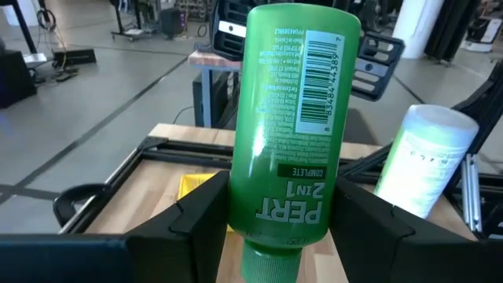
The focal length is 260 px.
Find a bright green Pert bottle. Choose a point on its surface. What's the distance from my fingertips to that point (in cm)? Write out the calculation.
Where the fingertips would meet: at (276, 188), depth ≈ 11.0 cm
Bright green Pert bottle: at (291, 118), depth ≈ 8.0 cm
Forward = object depth − fingertip depth = 8.0 − 11.0 = -3.0 cm
Right of the fingertips ≈ 0.2 cm
Down from the fingertips ≈ -2.7 cm
Total distance = √(forward² + right² + down²) = √((-3.0)² + 0.2² + (-2.7)²) = 4.0 cm
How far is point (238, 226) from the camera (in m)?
0.091
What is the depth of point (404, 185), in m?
0.477
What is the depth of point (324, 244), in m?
0.459
